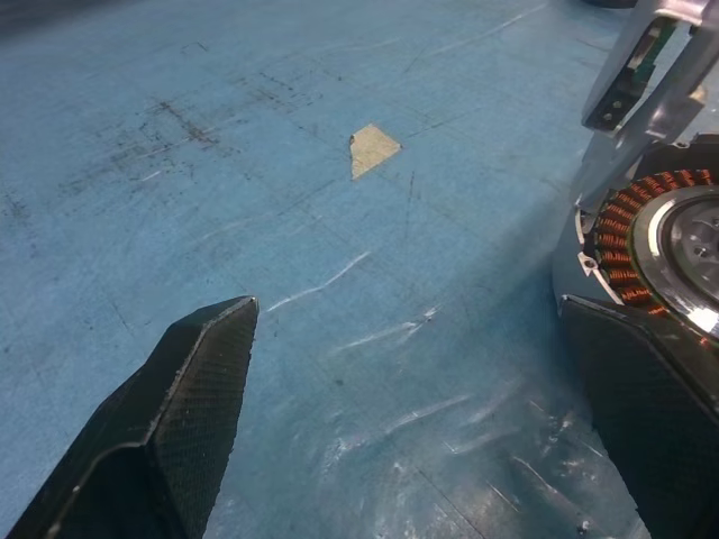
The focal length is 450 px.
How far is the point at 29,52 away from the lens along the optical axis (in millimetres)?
284

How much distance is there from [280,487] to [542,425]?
0.069 m

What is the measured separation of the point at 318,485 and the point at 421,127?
0.514 ft

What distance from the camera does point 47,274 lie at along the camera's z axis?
6.37 inches

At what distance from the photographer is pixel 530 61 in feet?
0.767

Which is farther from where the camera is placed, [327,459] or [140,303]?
[140,303]

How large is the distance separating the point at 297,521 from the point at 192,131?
0.593 feet

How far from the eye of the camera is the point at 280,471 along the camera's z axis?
112 mm

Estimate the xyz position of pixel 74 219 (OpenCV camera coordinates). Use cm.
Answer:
(-11.7, -2.1, 18.0)

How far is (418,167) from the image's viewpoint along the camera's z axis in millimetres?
185

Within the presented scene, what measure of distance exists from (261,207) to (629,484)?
0.483 feet

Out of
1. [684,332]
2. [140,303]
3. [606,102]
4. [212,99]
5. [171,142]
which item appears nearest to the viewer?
[684,332]

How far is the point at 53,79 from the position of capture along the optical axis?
0.847 feet

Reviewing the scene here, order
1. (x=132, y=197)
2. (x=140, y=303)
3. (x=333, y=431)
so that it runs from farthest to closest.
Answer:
1. (x=132, y=197)
2. (x=140, y=303)
3. (x=333, y=431)

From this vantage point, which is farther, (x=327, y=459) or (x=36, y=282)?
(x=36, y=282)

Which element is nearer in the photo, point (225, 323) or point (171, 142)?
point (225, 323)

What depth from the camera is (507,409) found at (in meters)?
0.118

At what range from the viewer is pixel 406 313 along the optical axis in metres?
0.140

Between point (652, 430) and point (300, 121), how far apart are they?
18.9cm

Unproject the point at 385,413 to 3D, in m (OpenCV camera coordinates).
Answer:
(0.007, 0.039, 0.120)

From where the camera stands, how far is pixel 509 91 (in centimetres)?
21.7

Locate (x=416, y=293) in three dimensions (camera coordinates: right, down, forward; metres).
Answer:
(0.018, 0.007, 0.144)

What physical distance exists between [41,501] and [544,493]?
0.331ft
